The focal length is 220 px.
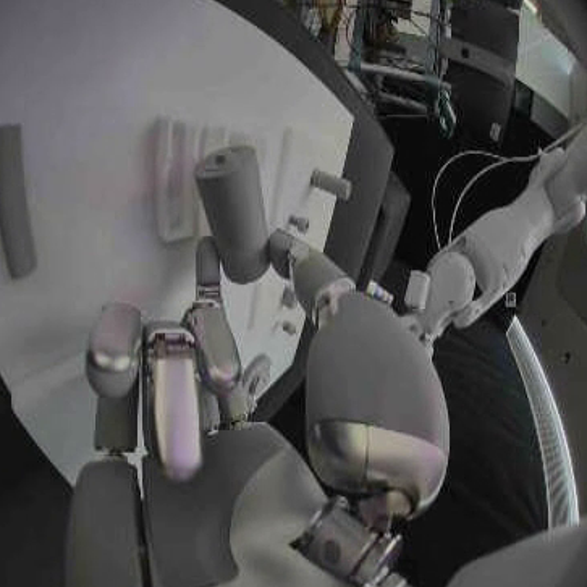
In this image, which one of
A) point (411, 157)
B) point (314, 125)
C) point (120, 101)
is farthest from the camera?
point (411, 157)

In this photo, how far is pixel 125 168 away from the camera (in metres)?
0.080

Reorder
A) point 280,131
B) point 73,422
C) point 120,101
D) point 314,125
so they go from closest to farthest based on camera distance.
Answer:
point 120,101 → point 73,422 → point 280,131 → point 314,125

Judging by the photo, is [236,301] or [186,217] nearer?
[186,217]

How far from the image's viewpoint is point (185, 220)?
120 millimetres

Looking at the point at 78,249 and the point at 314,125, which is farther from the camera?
the point at 314,125

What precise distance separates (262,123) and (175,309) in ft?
0.429

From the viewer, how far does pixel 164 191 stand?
97mm

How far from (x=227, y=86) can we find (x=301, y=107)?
8.7 cm

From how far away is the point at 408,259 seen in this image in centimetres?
301.6

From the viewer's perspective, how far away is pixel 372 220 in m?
0.612

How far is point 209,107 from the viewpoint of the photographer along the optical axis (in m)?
0.106

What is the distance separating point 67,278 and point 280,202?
170 mm

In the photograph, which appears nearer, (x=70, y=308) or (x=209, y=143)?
(x=70, y=308)

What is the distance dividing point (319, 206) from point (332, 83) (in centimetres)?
12.1

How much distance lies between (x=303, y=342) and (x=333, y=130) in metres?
0.322

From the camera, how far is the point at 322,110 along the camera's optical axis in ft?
0.661

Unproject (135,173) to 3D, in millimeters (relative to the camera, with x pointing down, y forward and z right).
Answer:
(-51, 85, -79)

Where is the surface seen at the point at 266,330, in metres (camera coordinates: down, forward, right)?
(0.039, 0.279, -0.035)

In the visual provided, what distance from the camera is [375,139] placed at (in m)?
0.401

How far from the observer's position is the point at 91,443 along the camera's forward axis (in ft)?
0.332

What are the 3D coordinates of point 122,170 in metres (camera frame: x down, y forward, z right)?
(-0.051, 0.078, -0.083)
